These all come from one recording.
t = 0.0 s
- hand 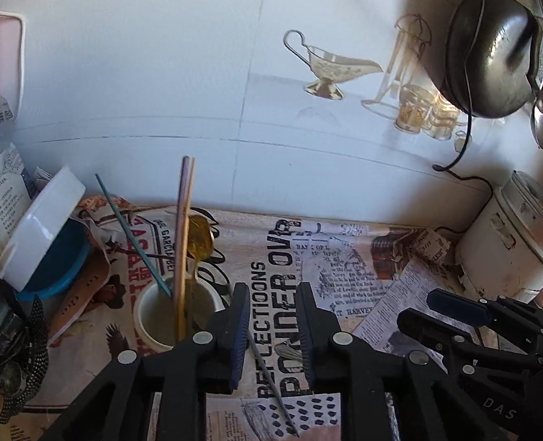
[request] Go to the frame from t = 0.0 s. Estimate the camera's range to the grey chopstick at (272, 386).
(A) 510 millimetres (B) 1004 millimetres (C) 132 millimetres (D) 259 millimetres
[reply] (D)
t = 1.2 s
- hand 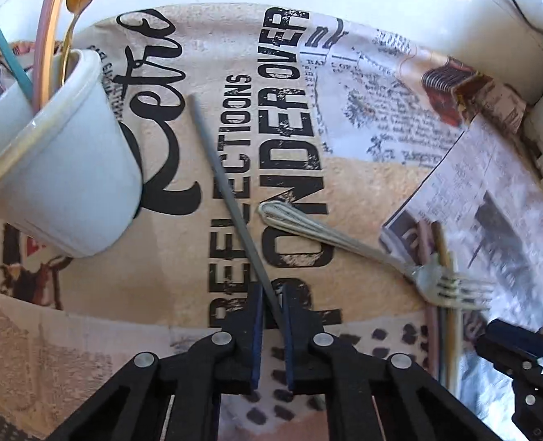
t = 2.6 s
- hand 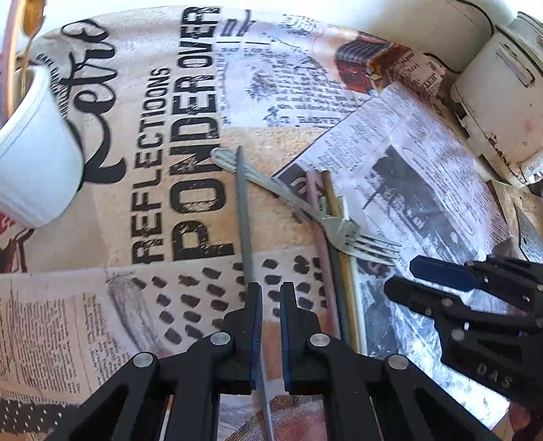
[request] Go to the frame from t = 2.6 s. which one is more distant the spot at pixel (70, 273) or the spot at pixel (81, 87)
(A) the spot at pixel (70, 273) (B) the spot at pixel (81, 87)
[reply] (B)
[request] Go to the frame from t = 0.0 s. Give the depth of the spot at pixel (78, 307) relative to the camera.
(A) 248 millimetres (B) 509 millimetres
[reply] (A)
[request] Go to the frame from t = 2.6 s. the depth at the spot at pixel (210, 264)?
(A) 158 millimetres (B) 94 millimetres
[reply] (A)
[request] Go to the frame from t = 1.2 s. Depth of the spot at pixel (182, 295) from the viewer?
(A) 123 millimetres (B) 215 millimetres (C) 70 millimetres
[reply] (A)
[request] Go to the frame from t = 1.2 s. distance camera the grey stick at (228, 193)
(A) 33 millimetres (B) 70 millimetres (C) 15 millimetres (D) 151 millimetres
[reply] (D)
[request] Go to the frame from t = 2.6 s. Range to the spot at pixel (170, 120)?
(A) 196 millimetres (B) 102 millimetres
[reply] (A)
